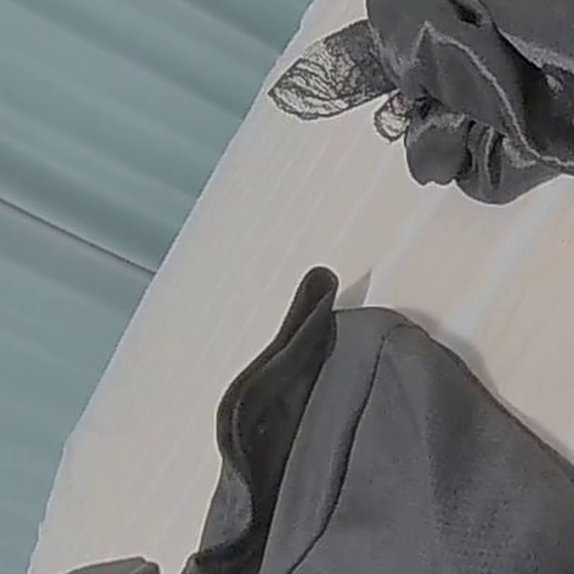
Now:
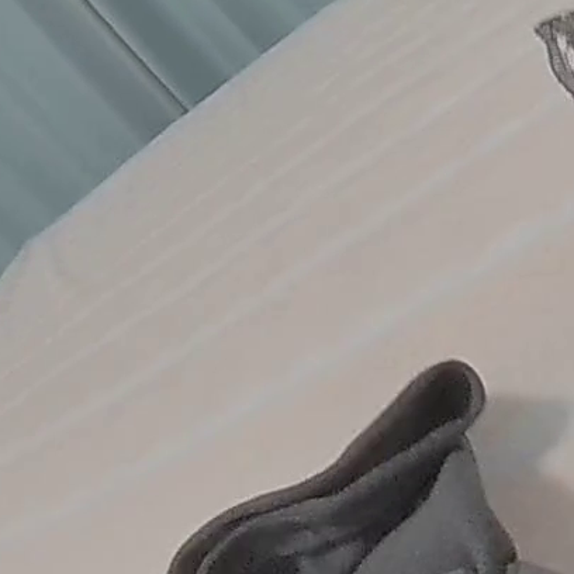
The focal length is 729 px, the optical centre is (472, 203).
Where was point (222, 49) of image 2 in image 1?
[166, 210]
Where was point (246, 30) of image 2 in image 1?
[180, 185]
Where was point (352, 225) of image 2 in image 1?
[278, 261]
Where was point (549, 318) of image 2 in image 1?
[371, 238]
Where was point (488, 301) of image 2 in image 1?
[347, 249]
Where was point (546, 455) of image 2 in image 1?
[375, 295]
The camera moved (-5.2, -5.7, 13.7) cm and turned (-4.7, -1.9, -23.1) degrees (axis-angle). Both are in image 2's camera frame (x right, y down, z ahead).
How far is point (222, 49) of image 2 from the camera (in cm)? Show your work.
Same point in image 1: (166, 210)
Lens distortion: too large to triangulate
Depth ≈ 145.6 cm
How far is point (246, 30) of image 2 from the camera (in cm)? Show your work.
Same point in image 1: (180, 185)
Lens distortion: too large to triangulate
Depth ≈ 143.7 cm
